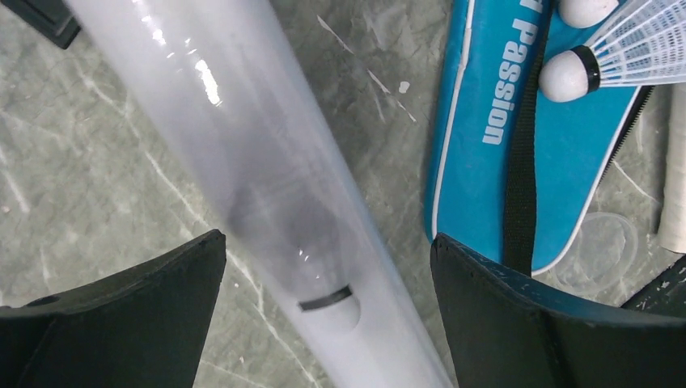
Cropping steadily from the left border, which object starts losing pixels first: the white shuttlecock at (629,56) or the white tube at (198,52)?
the white tube
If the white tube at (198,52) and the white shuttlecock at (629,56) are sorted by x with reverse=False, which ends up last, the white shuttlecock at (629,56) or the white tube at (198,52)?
the white shuttlecock
